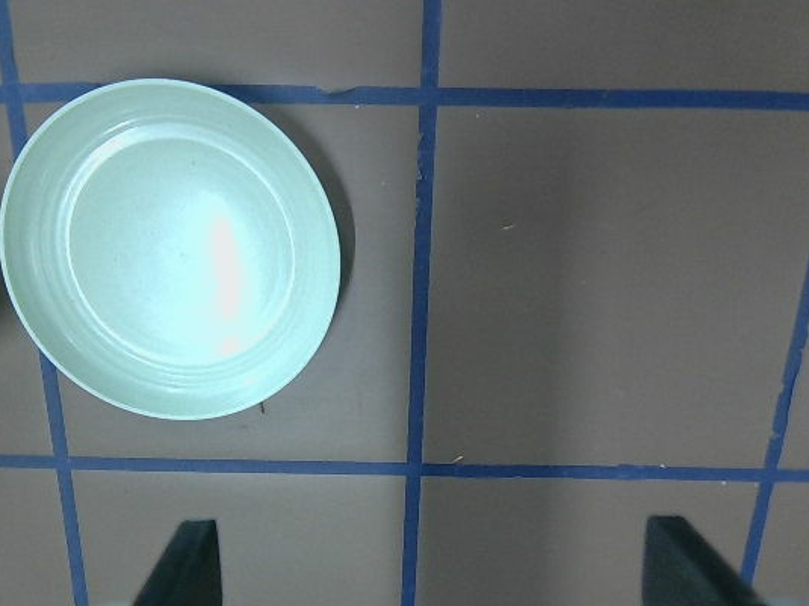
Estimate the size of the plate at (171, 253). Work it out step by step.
Physical span ≈ 19.5 cm
Edges: (43, 124), (294, 375)
Span in the image = √((294 − 43)² + (375 − 124)²) = 355 px
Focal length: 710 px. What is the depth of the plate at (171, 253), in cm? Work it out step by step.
Depth = focal length × physical span ÷ span in the image = 710 × 19.5 ÷ 355 = 39.0 cm
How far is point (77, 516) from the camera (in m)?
0.49
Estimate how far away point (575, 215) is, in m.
0.42
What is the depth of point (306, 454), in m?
0.47
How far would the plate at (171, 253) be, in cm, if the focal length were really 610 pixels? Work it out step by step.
Depth = focal length × physical span ÷ span in the image = 610 × 19.5 ÷ 355 = 33.5 cm
